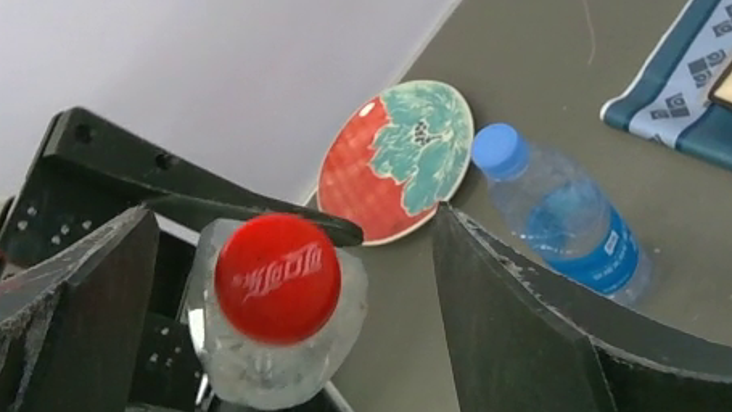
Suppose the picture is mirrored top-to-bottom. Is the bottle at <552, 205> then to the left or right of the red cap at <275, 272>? Right.
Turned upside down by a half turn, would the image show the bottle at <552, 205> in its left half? Yes.
